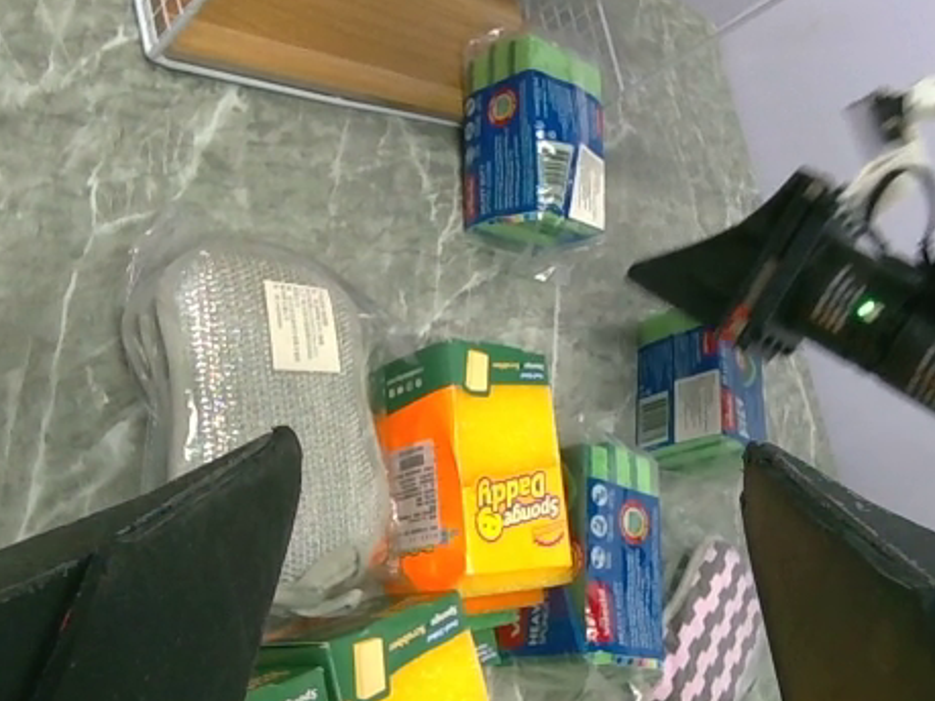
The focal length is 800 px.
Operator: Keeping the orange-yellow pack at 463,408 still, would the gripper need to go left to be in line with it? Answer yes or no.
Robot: Yes
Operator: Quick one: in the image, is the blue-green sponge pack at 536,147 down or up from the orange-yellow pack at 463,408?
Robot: Up
